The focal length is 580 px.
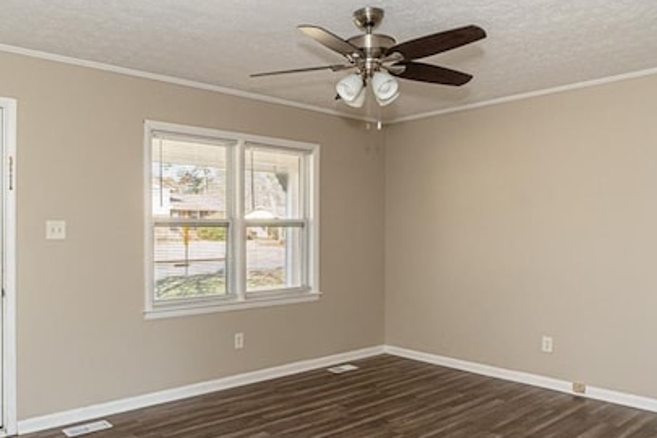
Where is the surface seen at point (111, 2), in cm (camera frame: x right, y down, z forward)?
(-112, -111, 296)

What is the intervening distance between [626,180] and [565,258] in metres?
0.76

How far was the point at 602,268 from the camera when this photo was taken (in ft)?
15.6

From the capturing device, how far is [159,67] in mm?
4126

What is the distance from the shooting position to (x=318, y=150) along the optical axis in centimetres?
553

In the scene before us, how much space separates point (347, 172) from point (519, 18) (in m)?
2.69

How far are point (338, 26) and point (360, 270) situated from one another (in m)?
3.05

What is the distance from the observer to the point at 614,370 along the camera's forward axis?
468 centimetres

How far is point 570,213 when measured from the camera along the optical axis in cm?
495

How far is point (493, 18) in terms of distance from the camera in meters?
3.35

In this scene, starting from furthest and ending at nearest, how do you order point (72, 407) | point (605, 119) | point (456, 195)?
1. point (456, 195)
2. point (605, 119)
3. point (72, 407)

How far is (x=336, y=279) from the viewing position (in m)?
5.71

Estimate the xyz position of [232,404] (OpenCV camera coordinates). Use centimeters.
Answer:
(-73, 141, 431)

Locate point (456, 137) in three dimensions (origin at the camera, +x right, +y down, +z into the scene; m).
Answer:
(1.19, -0.77, 5.70)

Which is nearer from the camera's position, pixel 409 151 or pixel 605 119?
pixel 605 119

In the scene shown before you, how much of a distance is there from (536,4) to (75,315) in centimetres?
338

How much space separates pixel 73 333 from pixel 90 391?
440mm

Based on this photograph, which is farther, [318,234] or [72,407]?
[318,234]

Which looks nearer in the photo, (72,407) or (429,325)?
(72,407)

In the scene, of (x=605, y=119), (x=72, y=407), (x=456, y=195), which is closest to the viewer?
(x=72, y=407)

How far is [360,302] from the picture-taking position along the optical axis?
5.95 metres

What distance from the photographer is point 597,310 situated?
4788mm

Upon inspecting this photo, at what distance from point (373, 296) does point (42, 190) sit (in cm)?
350
